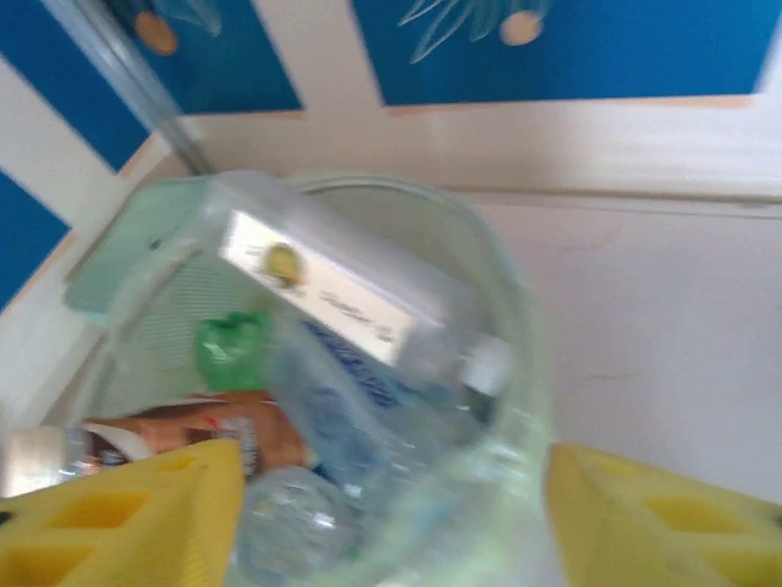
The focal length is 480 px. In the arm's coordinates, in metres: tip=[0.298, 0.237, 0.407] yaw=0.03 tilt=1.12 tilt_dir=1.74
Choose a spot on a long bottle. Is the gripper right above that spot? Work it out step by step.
Long bottle: at (342, 287)
Going straight down, the gripper lands at: (472, 553)
Offset right in the image ≈ -0.057 m
Offset up in the image ≈ 0.129 m
Image right, in the arm's axes = (cos(yaw), sin(yaw)) = (cos(0.03), sin(0.03)) = (1.000, 0.030)
Image up, in the arm's axes = (-sin(yaw), cos(yaw)) = (-0.030, 1.000)
Move = offset right × image right + offset up × image up = -0.057 × (1.000, 0.030) + 0.129 × (-0.030, 1.000) = (-0.061, 0.127) m
Target = tip + move = (0.298, 0.237) + (-0.061, 0.127) = (0.237, 0.364) m
Distance to move = √((-0.061)² + 0.127²) = 0.141 m
Lined up (within 0.02 m)? 0.141 ≥ 0.02, so no
